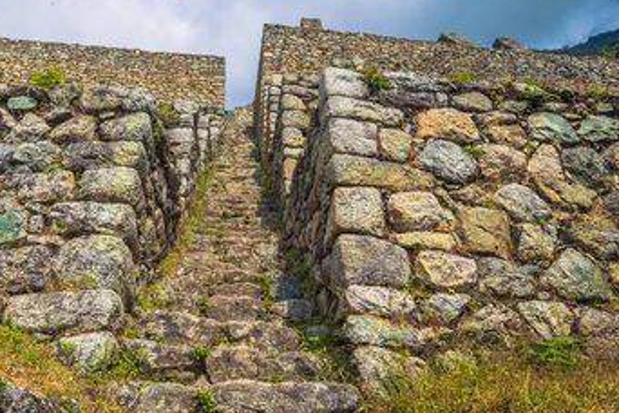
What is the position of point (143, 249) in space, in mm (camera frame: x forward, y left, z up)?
(4661, 1606, -407)

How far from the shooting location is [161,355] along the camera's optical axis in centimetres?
349

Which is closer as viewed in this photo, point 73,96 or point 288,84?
point 73,96

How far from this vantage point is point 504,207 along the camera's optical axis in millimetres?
4608

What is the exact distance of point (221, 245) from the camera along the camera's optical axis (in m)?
6.61

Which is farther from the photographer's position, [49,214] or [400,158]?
[400,158]

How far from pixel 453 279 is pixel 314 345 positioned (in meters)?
1.17

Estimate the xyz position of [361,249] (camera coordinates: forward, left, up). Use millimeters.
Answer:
(4015, -379, -319)

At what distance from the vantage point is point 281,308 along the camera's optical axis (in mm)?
4705

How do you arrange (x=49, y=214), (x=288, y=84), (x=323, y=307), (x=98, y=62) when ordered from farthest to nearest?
(x=98, y=62), (x=288, y=84), (x=323, y=307), (x=49, y=214)

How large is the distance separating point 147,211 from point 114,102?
43.7 inches

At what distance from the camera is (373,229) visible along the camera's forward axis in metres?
4.15

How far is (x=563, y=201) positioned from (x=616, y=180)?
2.19ft

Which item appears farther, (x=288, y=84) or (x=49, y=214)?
(x=288, y=84)

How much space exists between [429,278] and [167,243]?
10.4 ft

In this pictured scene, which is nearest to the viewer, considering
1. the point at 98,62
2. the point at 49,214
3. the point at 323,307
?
the point at 49,214

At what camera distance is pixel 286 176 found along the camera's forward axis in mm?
8465

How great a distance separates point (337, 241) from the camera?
4084mm

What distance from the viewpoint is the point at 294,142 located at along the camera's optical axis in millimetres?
9470

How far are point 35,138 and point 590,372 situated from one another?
14.8 ft

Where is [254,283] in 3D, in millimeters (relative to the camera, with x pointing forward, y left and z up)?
(5368, 614, -811)

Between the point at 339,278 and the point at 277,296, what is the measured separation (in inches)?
51.1

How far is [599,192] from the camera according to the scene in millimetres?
4933
